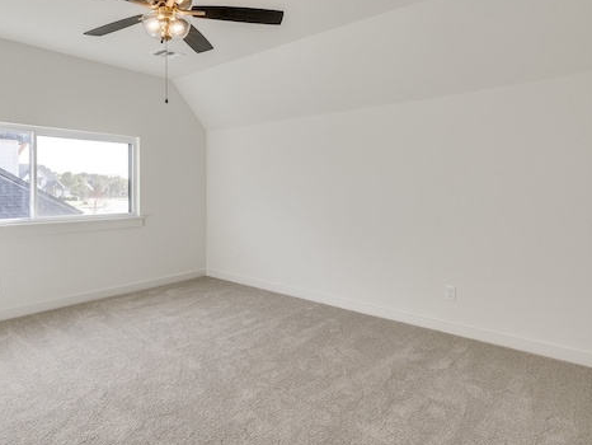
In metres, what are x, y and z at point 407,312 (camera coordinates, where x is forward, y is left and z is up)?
(3.60, -1.01, -0.80)

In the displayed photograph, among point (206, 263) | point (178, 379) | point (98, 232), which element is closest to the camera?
point (178, 379)

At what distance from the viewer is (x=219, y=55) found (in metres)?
3.71

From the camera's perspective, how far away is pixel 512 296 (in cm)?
302

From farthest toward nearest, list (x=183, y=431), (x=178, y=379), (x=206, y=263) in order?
(x=206, y=263)
(x=178, y=379)
(x=183, y=431)

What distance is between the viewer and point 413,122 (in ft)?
11.2

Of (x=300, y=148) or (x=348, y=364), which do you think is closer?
(x=348, y=364)

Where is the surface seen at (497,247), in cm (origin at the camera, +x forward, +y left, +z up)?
(306, -158, -19)

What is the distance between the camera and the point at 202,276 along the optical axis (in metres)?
5.28

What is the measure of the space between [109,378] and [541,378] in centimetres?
278

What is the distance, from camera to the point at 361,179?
3.81 metres

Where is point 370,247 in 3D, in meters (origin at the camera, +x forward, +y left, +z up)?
(3.81, -0.72, -0.23)

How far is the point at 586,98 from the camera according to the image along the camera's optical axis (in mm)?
2575

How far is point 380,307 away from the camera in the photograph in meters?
3.77

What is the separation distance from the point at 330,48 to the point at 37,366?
10.7 feet

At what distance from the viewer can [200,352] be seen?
2971 millimetres

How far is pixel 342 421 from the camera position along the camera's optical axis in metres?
2.13

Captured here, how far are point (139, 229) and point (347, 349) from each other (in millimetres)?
2835

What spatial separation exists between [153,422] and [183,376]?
483mm

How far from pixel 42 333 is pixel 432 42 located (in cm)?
389

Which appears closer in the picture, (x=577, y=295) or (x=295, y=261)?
(x=577, y=295)

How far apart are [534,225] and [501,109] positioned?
2.99 ft

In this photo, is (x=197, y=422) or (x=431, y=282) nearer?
(x=197, y=422)
